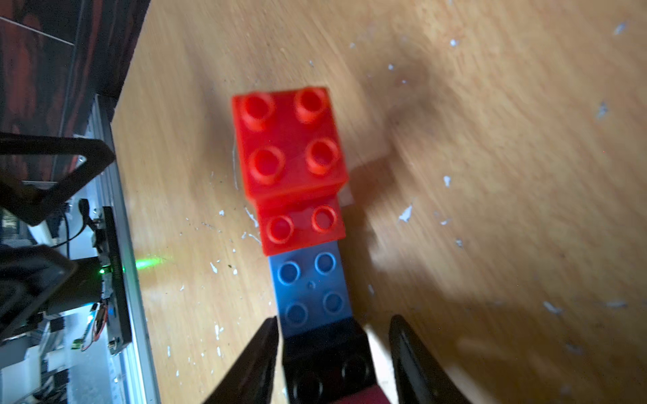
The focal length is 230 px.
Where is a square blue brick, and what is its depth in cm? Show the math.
Location: (311, 291)
Opposite edges: (275, 296), (345, 282)
Size in pixels = sqrt((345 - 275)**2 + (296 - 282)**2) = 71 px
True size ~ 2.8 cm
Distance = focal length * true size / size in pixels = 230 * 2.8 / 71 = 9.1 cm
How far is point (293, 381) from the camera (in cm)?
7.6
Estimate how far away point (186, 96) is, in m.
0.22
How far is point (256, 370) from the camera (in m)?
0.07
